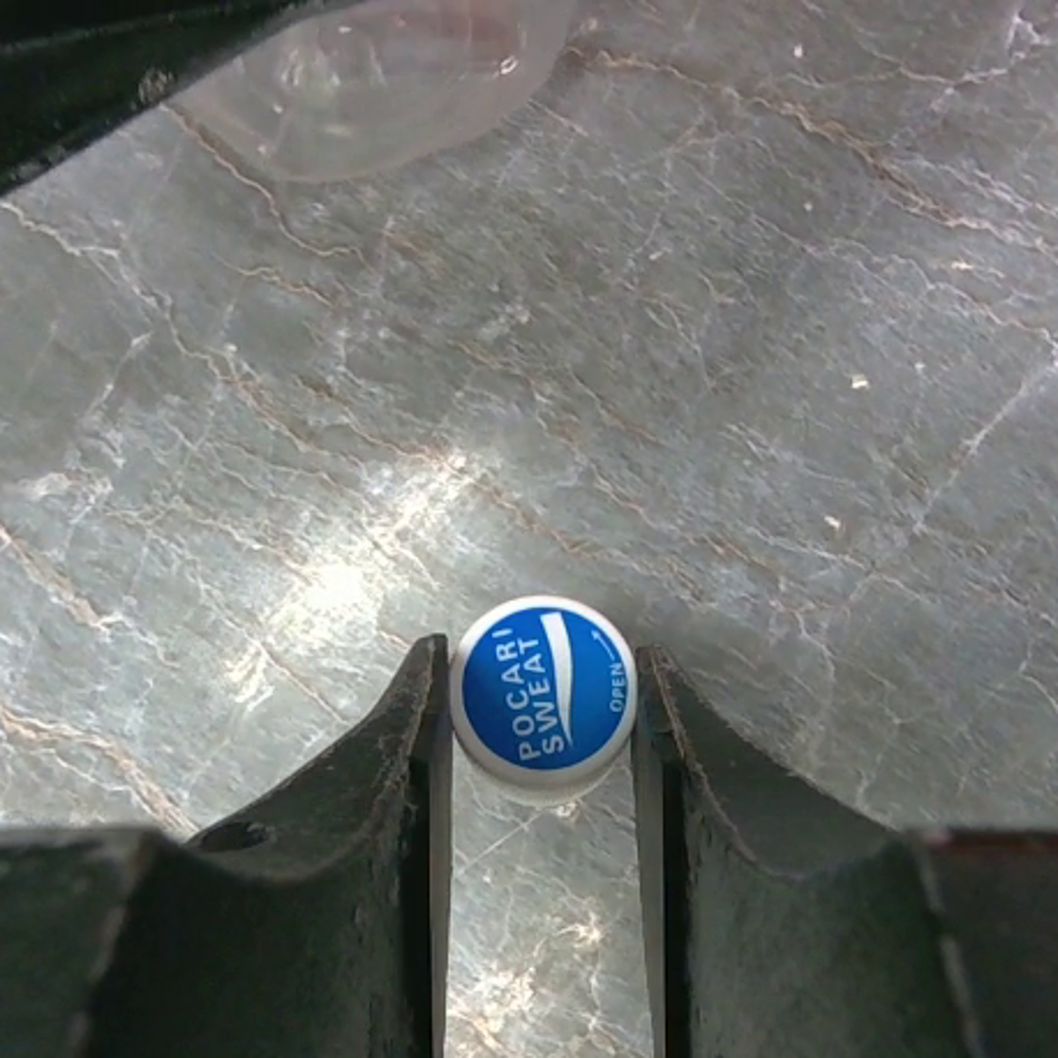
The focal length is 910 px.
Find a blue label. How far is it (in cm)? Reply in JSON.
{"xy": [544, 675], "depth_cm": 13.2}
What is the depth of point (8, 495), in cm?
19.1
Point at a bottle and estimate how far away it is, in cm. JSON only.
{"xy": [368, 86], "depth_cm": 17.9}
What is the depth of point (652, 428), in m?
0.170
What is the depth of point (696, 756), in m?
0.095
